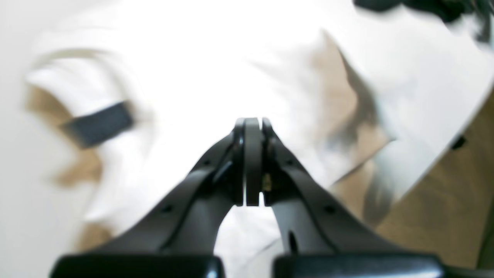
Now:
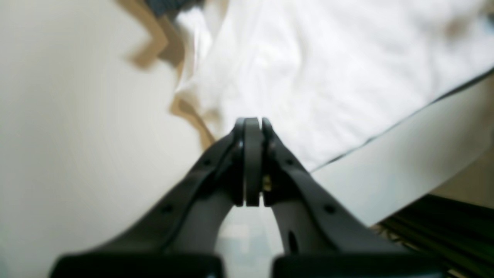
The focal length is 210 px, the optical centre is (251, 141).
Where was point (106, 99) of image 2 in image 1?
[27, 226]
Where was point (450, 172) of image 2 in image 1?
hidden
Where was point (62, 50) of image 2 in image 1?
out of view
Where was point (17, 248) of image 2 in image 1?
out of view
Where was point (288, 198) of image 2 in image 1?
on the gripper
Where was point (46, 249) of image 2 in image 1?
out of view
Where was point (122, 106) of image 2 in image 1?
[46, 232]
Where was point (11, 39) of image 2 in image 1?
out of view
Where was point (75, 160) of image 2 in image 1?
out of view
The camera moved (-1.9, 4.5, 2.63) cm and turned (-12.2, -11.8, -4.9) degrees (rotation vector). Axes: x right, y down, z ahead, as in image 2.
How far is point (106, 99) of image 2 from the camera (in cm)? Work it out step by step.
Same point in image 1: (27, 226)
Lens distortion: too large to triangulate
Estimated depth ≈ 16.0 cm
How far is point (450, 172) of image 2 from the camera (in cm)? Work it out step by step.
Same point in image 1: hidden, so can't triangulate
Estimated depth ≈ 18.0 cm
